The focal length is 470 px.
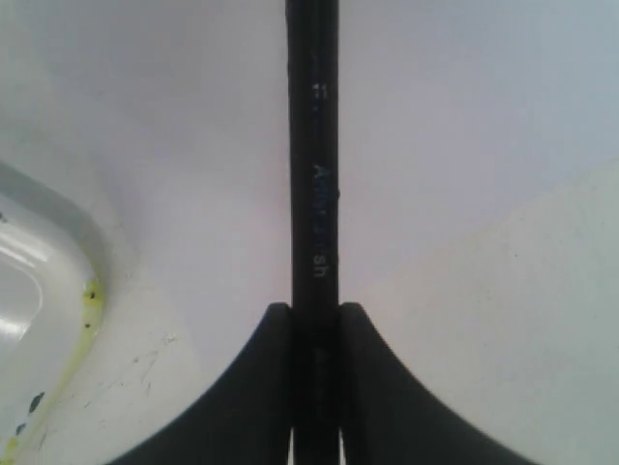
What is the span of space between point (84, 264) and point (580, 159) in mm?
201

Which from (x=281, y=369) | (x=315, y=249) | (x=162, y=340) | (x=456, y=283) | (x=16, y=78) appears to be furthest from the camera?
(x=456, y=283)

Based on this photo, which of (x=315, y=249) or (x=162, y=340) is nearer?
(x=315, y=249)

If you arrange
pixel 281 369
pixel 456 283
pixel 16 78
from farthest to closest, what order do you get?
pixel 456 283 → pixel 16 78 → pixel 281 369

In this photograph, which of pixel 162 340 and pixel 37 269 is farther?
pixel 162 340

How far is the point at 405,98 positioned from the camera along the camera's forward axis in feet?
0.60

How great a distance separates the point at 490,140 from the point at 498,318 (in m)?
0.08

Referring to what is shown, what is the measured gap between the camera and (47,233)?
0.15 meters

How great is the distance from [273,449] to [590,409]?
232mm

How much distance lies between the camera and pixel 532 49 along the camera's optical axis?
0.633ft

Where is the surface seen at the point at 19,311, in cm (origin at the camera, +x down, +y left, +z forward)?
(3.3, 9.3, 15.6)

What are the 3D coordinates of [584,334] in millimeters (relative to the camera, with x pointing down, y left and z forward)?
(59, -132, 230)

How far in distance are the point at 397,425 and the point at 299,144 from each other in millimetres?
61

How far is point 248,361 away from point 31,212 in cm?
9.6

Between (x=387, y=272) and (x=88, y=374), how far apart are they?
11.7 cm

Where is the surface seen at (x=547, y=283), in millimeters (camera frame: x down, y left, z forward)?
(33, -109, 217)

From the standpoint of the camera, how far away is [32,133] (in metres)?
0.15

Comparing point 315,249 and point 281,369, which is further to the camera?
point 315,249

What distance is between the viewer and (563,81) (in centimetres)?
19.9

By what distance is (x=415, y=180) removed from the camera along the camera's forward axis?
0.19m

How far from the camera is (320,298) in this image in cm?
10.9

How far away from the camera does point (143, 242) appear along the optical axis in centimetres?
16.5

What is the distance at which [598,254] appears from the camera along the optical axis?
0.22m
